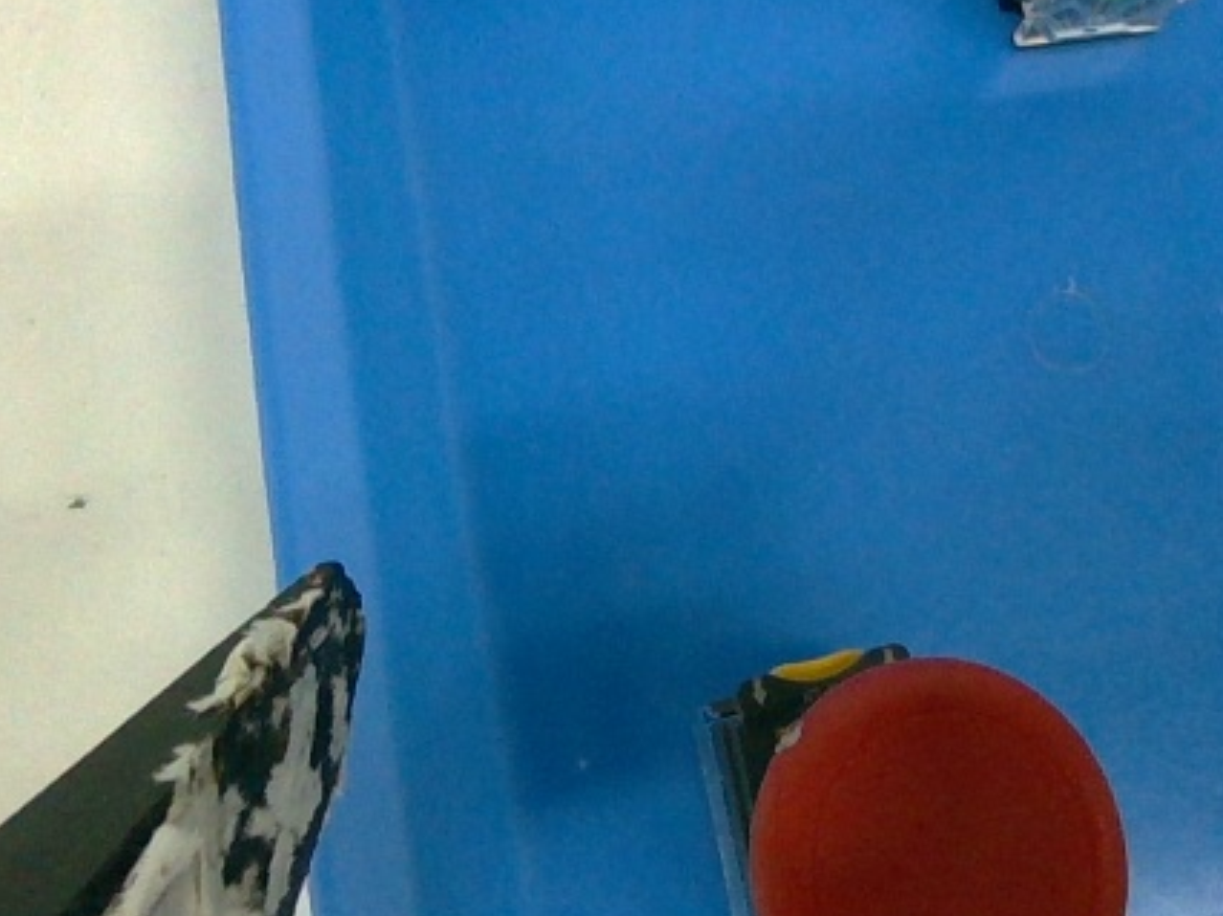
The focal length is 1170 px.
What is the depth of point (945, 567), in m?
0.197
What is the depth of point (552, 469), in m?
0.194
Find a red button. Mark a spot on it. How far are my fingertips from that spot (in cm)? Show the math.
Where the fingertips would meet: at (844, 612), depth ≈ 10.0 cm
Red button: at (931, 837), depth ≈ 11.3 cm
Ahead = object depth - fingertip depth = 11.3 - 10.0 = 1.3 cm
Right of the fingertips ≈ 1.0 cm
Down from the fingertips ≈ 2.5 cm
Distance = √(ahead² + right² + down²) = √(1.3² + 1.0² + 2.5²) = 3.0 cm
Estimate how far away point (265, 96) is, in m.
0.179
